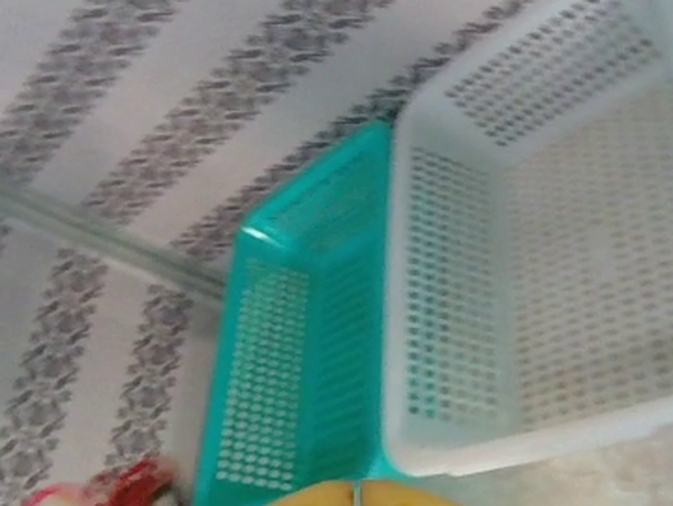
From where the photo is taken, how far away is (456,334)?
58.6 cm

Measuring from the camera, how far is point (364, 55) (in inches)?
27.31

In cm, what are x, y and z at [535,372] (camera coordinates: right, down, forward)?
(15.3, 9.2, 56.8)

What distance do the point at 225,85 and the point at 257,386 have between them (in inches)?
12.33

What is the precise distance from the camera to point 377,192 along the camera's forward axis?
0.77 meters

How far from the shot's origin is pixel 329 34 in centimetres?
67.7

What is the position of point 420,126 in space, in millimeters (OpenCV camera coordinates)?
(76, -114, 663)

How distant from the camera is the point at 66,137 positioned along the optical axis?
0.84 metres

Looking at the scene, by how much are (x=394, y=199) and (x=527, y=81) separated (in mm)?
152

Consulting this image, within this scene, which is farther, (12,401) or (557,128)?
(12,401)

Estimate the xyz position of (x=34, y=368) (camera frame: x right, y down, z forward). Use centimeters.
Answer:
(-36.6, 14.0, 90.0)

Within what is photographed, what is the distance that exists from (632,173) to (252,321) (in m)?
0.42

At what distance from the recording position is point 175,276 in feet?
3.45

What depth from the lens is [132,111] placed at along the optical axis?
0.80 meters

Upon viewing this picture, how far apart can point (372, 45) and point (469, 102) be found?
0.11m

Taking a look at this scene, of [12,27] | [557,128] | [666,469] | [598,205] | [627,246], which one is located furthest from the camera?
[12,27]

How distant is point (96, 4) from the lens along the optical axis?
67.0cm

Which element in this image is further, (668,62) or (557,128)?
(557,128)

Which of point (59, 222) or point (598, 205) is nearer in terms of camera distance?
point (598, 205)

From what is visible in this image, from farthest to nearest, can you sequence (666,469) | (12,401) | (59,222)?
1. (59,222)
2. (12,401)
3. (666,469)

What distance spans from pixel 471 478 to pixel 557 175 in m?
0.26

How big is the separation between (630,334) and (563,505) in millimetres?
128

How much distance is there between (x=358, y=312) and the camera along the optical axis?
0.79 metres
